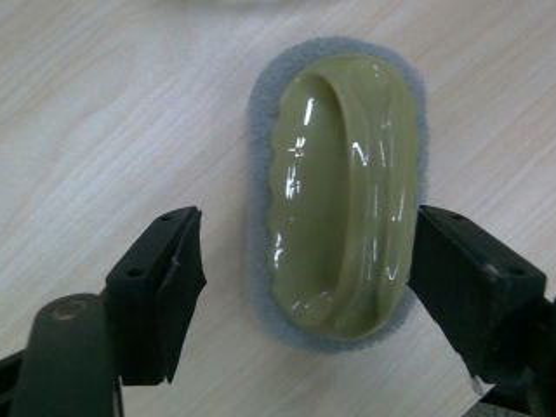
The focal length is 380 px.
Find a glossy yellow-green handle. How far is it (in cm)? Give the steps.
Pixel: (343, 176)
Edge pixels: (337, 338), (349, 57)
Apparent span = sqrt((349 - 337)**2 + (338 - 57)**2) = 281 px
Actual span ~ 10.7 cm
Depth = focal length * actual span / apparent span = 380 * 10.7 / 281 = 14.5 cm
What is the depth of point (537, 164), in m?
0.200
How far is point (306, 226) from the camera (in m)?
0.148
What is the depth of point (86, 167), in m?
0.168
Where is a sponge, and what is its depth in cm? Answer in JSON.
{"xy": [329, 336], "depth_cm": 15.1}
